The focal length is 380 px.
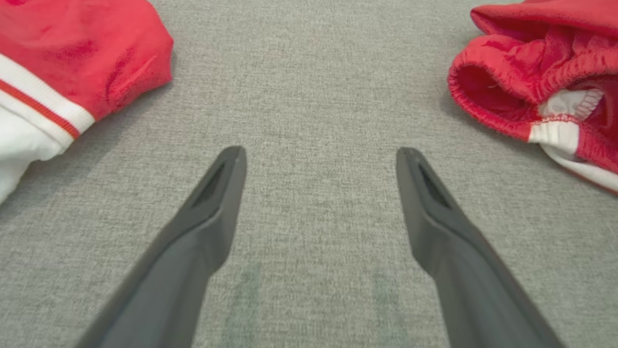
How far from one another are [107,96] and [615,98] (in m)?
0.227

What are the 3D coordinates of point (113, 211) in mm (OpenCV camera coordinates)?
(-77, 15, 149)

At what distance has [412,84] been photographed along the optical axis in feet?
0.691

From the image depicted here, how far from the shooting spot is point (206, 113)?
0.184 m

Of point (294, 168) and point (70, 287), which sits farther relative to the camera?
point (294, 168)

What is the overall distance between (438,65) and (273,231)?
14.9 centimetres

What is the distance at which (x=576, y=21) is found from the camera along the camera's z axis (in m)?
0.169

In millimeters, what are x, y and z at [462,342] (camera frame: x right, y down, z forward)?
(28, 30, 69)

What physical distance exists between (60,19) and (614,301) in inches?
10.86

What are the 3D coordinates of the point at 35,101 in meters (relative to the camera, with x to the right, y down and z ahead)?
(-0.103, -0.027, 0.137)

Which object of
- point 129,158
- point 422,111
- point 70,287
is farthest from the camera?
point 422,111

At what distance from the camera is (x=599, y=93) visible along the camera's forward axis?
0.165 m

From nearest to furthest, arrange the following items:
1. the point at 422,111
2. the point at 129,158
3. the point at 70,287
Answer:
the point at 70,287 < the point at 129,158 < the point at 422,111

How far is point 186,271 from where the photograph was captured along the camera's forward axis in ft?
0.236

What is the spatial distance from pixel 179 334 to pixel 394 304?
9.0 cm

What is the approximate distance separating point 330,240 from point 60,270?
9.9 centimetres

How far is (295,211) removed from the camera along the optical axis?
0.512 ft

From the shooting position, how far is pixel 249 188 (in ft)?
0.526

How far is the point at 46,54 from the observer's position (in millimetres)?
144

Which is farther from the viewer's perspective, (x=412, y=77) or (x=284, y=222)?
(x=412, y=77)

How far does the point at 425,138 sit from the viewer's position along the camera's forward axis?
0.186 m

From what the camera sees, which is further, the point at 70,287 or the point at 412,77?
the point at 412,77
